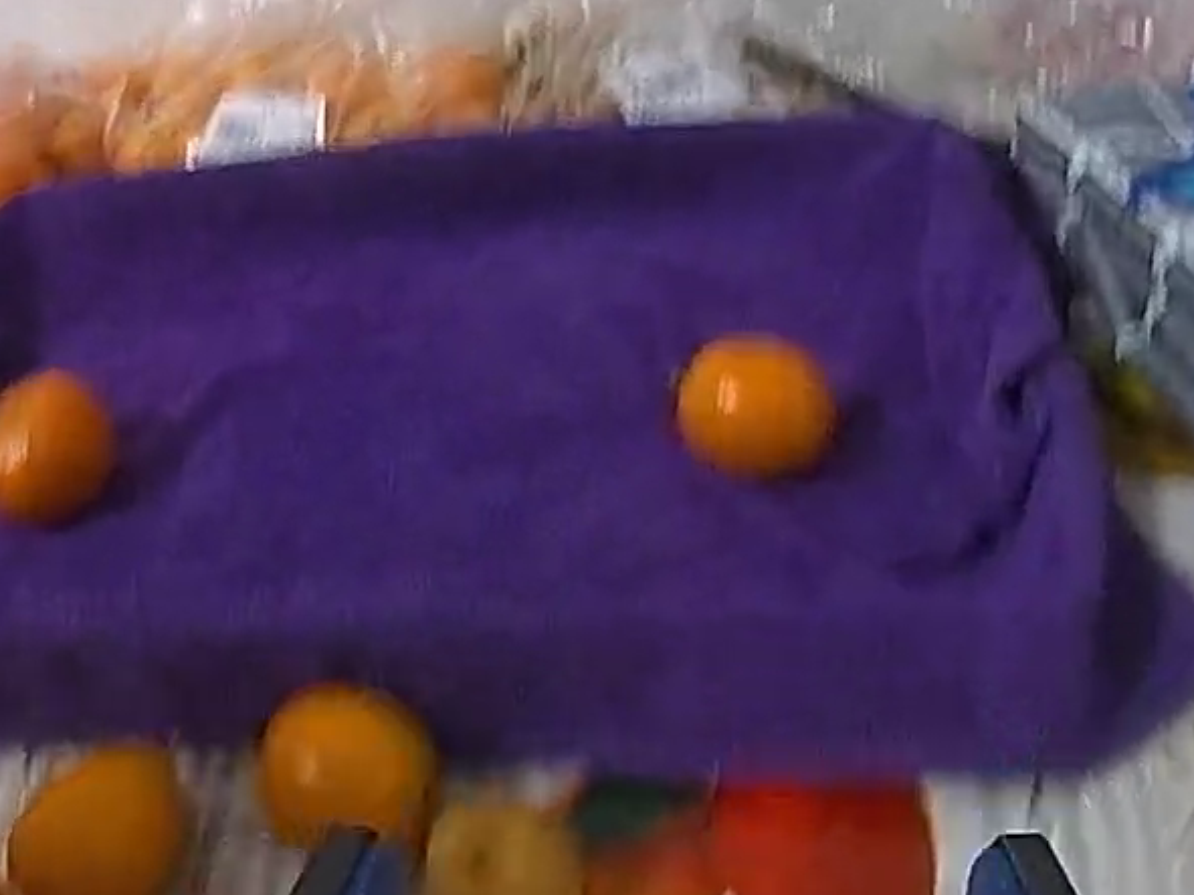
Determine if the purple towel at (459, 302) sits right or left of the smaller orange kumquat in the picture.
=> Left.
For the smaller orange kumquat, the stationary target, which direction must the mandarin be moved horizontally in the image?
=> Right.
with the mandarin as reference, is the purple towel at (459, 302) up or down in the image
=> Up.
